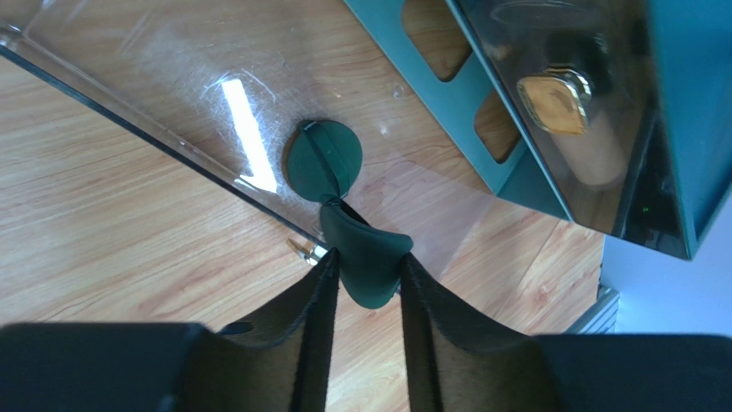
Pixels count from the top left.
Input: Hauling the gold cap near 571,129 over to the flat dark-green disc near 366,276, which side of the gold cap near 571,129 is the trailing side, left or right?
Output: Right.
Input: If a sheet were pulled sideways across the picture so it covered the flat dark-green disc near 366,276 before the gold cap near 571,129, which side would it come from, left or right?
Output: Left.
